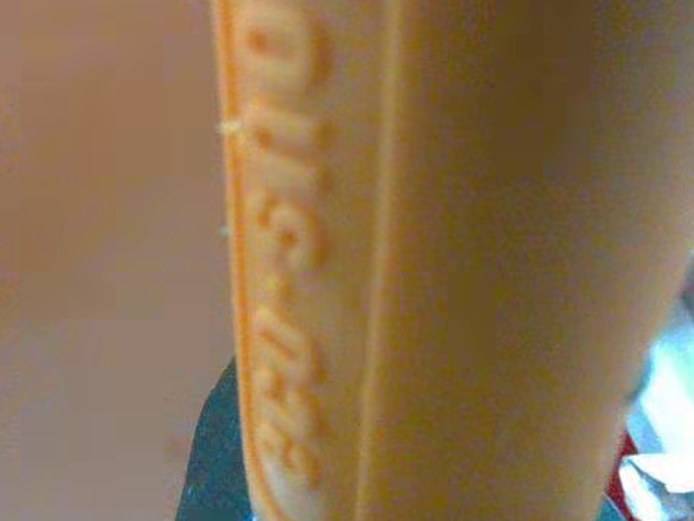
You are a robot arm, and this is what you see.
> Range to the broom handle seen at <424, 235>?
Approx. 4.8 centimeters
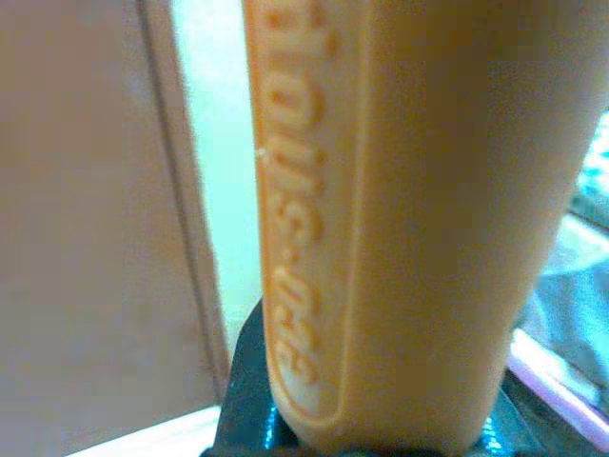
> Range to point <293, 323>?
Approx. 6.2 centimeters
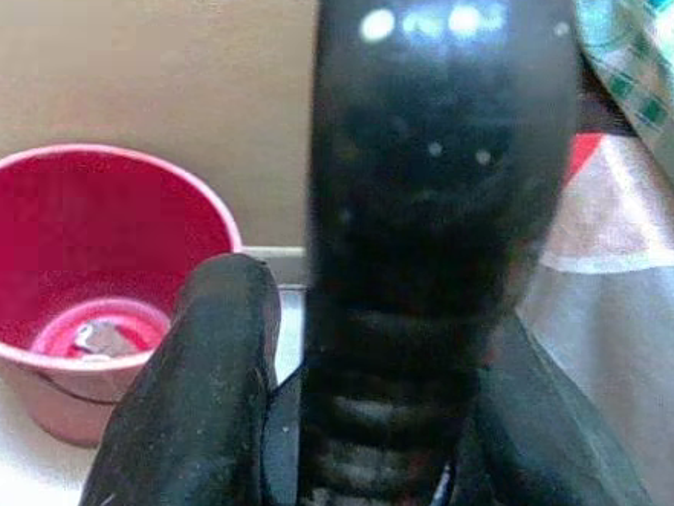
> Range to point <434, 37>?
Approx. 4.9 centimeters
